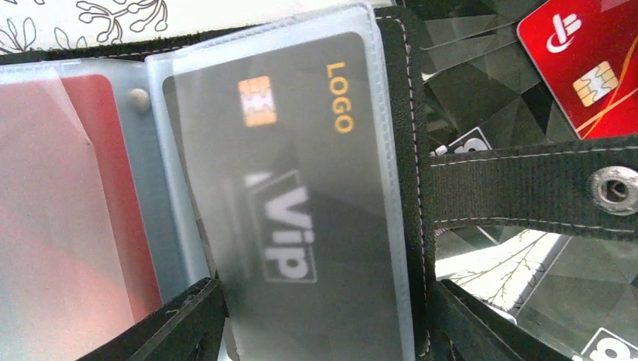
> Would shifting the black VIP card at pixel x=271, y=109 a little to the left in the picture bring it closer to the red card at pixel x=578, y=33 there?
no
> If the robot finishes with the black VIP card at pixel x=271, y=109 and moves on to the red card at pixel x=578, y=33, is its sideways motion in the image to the right or left?
right
> In a top-to-bottom list of what's in the photo, would the metal snap stud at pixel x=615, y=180 be placed ahead of the black VIP card at pixel x=271, y=109?
no
> If this picture were projected onto a translucent screen, which side would the metal snap stud be on for someone watching from behind it: right or left?
left
